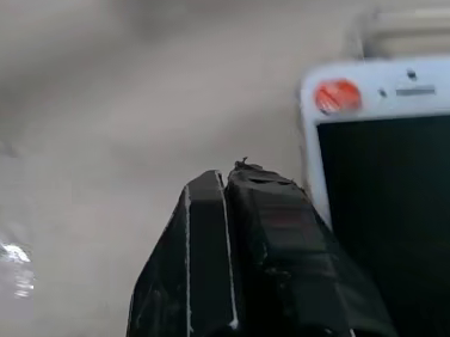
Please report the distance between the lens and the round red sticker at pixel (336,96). around 12.0 centimetres
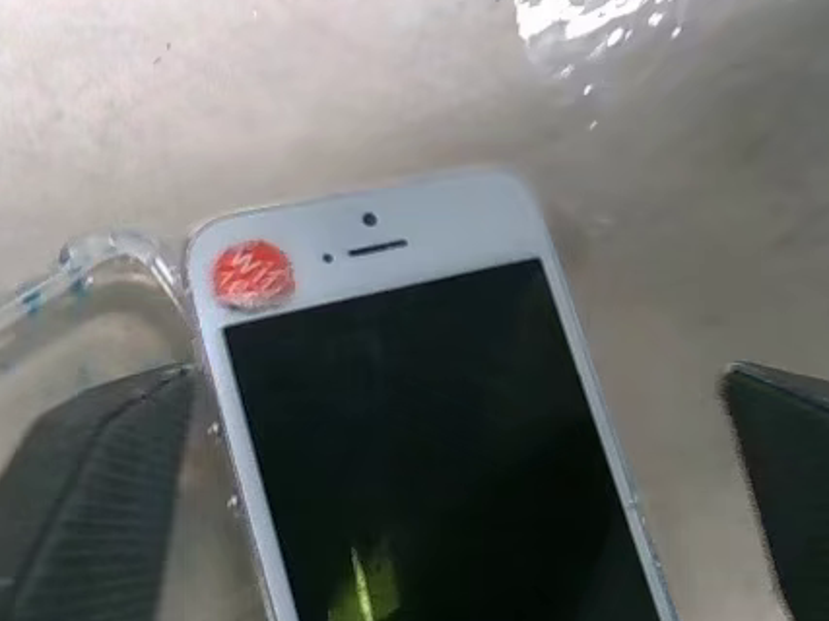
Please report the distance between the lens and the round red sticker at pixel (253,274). around 10.9 centimetres
